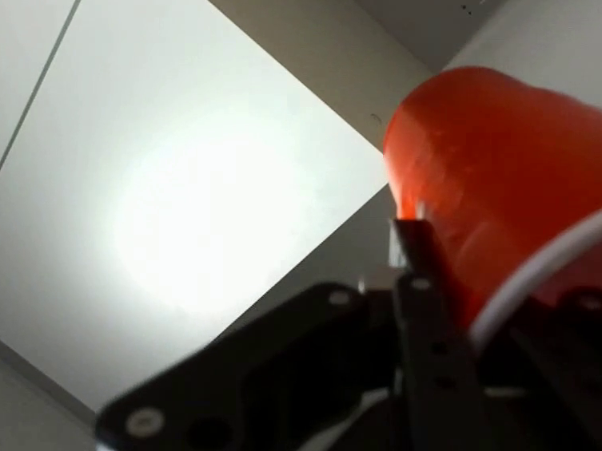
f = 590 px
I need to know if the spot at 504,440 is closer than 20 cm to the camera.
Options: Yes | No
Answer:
Yes
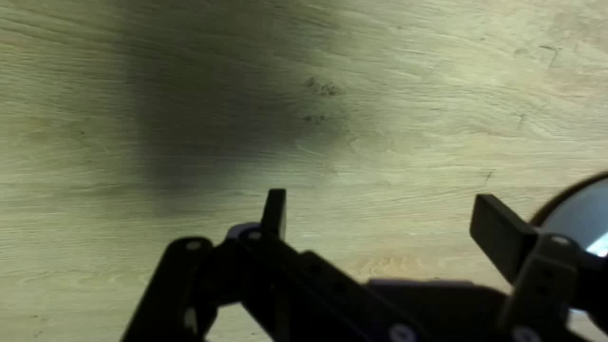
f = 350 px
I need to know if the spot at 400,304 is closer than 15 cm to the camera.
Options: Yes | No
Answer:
Yes
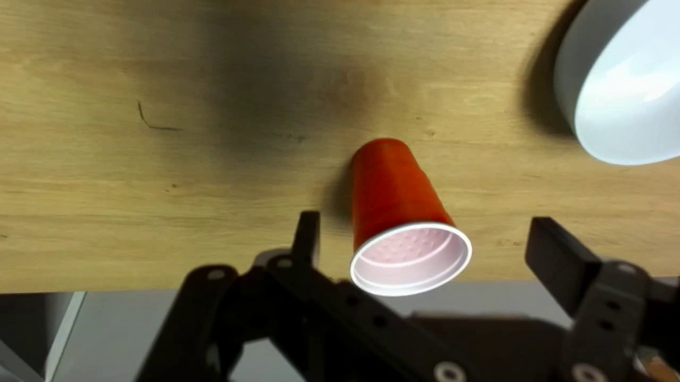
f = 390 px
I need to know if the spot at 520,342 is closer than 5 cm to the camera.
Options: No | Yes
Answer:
No
